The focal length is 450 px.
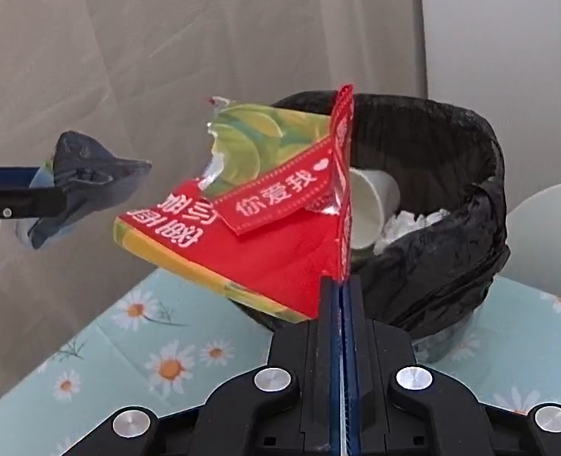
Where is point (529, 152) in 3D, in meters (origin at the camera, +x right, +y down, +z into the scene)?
(0.786, -0.227, 1.264)

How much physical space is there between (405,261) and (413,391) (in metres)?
0.17

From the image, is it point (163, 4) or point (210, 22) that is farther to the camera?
point (210, 22)

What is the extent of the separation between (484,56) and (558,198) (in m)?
0.92

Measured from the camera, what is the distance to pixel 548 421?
6.2 cm

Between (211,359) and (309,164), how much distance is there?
339 mm

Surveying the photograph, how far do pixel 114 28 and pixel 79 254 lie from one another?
37.0cm

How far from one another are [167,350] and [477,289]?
0.34 meters

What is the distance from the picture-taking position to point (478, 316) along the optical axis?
0.41 meters

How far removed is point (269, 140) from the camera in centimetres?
18.1

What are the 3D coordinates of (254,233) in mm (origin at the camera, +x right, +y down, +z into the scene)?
(-9, 2, 156)

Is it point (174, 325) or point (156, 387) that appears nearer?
point (156, 387)

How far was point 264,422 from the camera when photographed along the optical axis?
7.6 cm

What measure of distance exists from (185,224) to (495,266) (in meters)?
0.19

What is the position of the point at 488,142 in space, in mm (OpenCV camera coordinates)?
(162, -65, 323)

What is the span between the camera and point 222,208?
16.7 cm

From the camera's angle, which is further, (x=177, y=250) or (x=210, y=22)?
(x=210, y=22)

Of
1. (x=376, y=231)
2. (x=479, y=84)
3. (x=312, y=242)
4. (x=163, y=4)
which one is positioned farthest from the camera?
(x=479, y=84)

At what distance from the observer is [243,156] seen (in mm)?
182

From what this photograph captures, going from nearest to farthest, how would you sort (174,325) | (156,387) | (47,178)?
(47,178)
(156,387)
(174,325)

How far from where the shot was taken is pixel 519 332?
0.39 m

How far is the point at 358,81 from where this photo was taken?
43.47 inches

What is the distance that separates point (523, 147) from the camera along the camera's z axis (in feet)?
4.16
